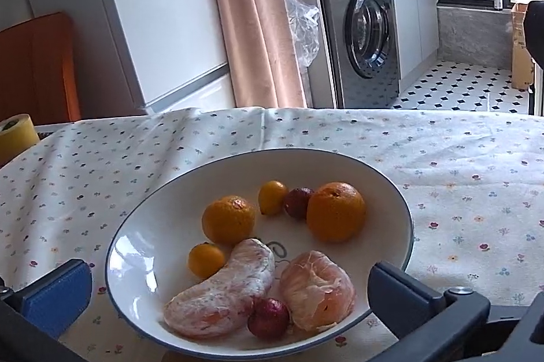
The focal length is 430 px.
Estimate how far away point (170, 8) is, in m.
1.112
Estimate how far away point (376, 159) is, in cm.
39.0
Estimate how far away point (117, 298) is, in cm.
25.1
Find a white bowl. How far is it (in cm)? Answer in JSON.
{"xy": [145, 262], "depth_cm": 30.4}
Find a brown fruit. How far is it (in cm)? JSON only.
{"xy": [296, 199], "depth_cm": 31.9}
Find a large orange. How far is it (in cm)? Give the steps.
Location: (335, 217)
Opposite edges: (336, 182), (336, 242)
Apparent span = 242 − 182 = 60 px
Actual span ≈ 4.1 cm
Distance = focal length × actual span / apparent span = 430 × 4.1 / 60 = 29.4 cm
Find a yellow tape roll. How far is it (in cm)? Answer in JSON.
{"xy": [11, 137], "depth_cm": 57.7}
